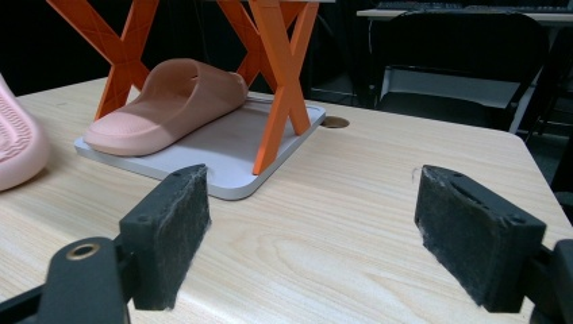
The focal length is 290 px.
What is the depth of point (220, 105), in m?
0.412
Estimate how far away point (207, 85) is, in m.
0.383
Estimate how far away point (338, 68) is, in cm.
230.9
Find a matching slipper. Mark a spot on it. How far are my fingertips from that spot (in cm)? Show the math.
Where the fingertips would meet: at (309, 184), depth ~ 11.2 cm
Matching slipper: at (168, 95), depth ~ 41.1 cm
Forward = object depth - fingertip depth = 41.1 - 11.2 = 29.9 cm
Right of the fingertips ~ -17.4 cm
Down from the fingertips ~ -10.4 cm
Total distance = sqrt(forward**2 + right**2 + down**2) = sqrt(29.9**2 + (-17.4)**2 + (-10.4)**2) = 36.1 cm
